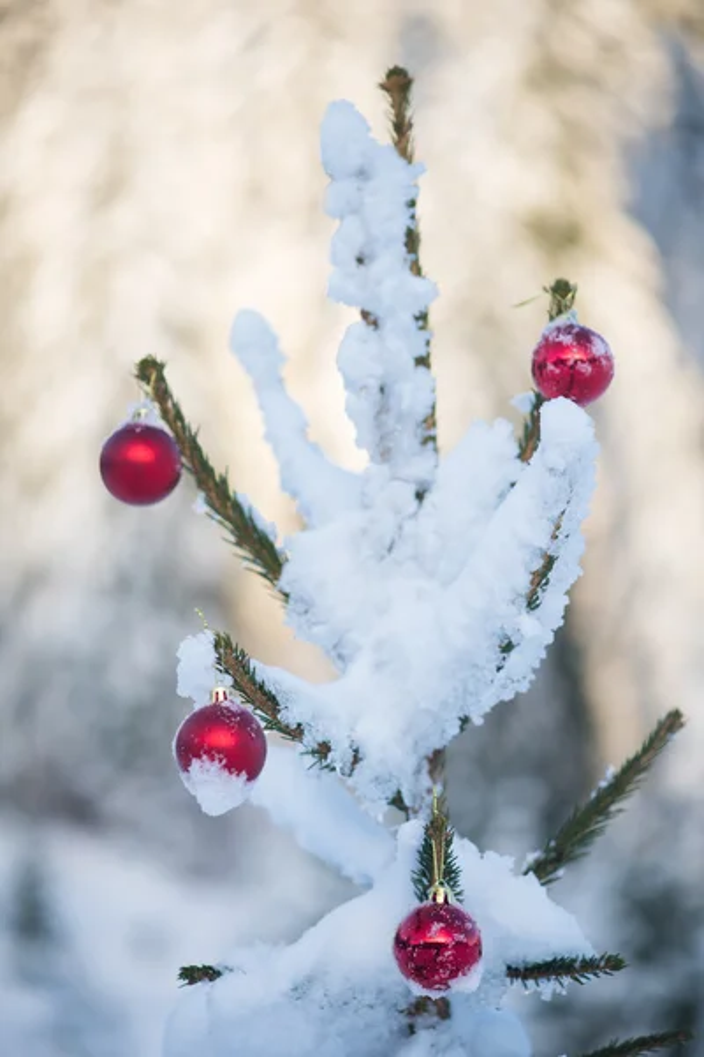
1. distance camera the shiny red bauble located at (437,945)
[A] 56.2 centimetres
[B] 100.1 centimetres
[B] 100.1 centimetres
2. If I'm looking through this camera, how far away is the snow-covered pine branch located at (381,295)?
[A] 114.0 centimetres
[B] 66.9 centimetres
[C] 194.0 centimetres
[A] 114.0 centimetres
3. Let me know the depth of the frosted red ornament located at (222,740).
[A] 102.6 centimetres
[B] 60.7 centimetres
[A] 102.6 centimetres
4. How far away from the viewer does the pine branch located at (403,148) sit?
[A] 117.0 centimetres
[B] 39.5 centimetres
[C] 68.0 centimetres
[A] 117.0 centimetres
